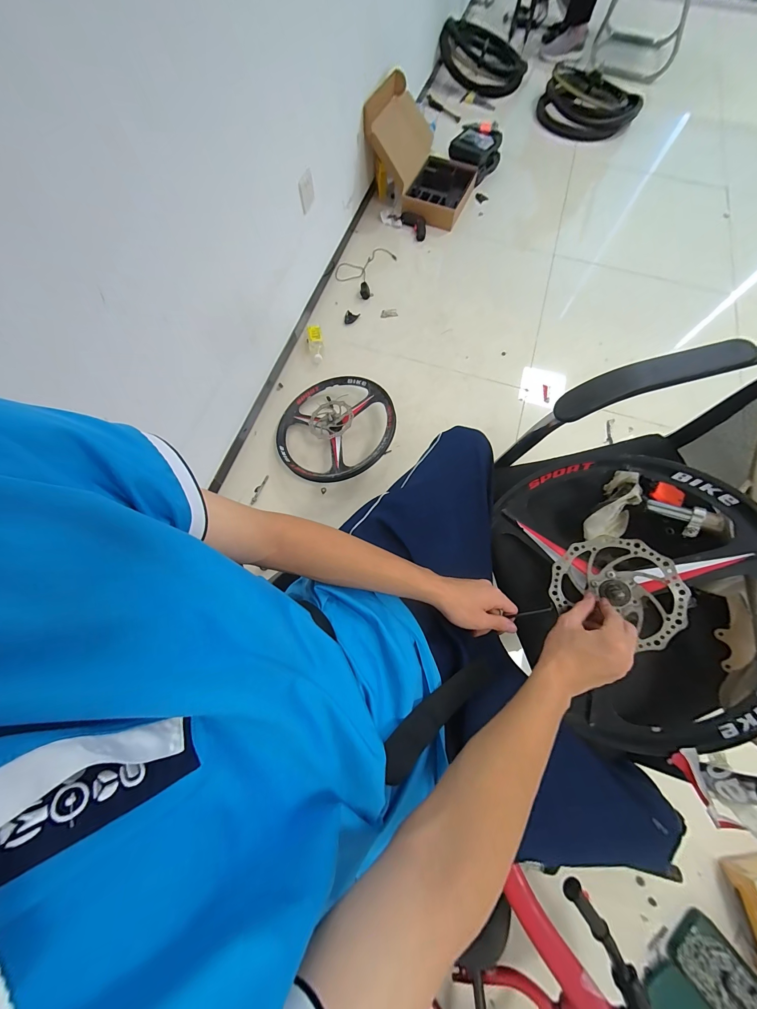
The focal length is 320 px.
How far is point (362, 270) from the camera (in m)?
1.440
